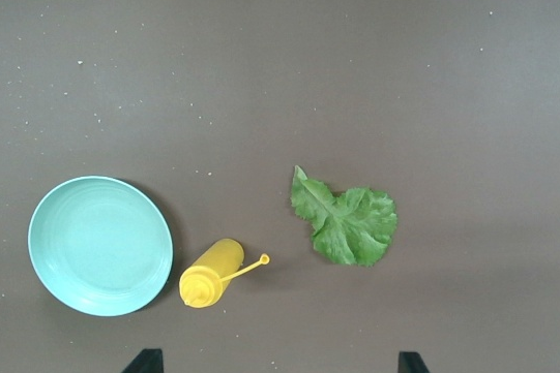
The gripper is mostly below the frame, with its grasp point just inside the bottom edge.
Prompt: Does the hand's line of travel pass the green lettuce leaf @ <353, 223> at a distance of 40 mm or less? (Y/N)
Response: N

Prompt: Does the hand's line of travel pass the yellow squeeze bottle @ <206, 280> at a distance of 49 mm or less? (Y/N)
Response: N

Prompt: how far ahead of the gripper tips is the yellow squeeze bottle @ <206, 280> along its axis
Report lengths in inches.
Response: about 10.1 in

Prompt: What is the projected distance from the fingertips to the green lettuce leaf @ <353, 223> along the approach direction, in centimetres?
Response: about 39.4 cm

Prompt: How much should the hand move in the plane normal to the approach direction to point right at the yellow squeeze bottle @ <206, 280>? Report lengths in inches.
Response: left by 3.8 in / down by 1.5 in

